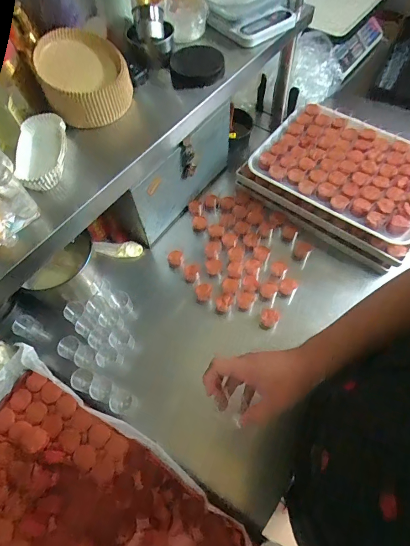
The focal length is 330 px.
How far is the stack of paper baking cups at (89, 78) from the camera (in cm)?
59.5
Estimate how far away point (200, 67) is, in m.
0.658
